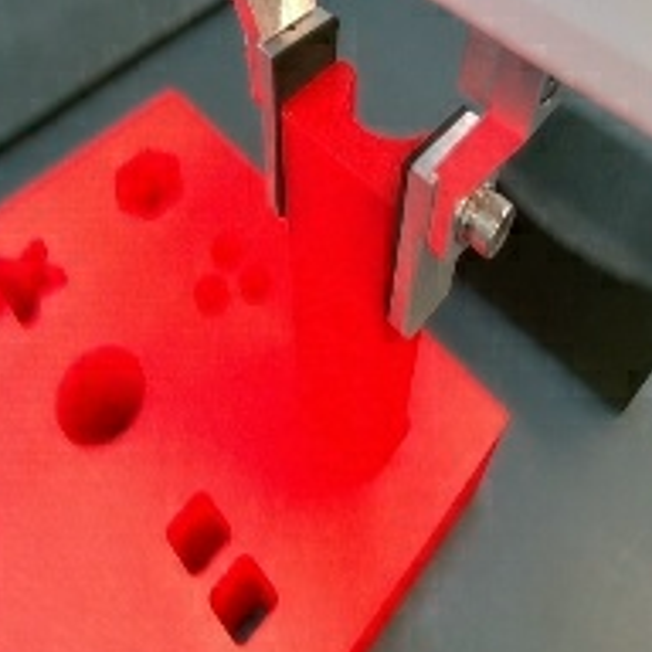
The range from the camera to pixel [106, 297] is twenty-three centimetres.
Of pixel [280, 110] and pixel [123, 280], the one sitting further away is pixel [123, 280].
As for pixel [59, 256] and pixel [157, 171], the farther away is pixel [157, 171].
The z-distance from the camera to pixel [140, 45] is forty centimetres.
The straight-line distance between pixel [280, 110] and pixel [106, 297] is fourteen centimetres.
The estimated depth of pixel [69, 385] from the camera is twenty-two centimetres.
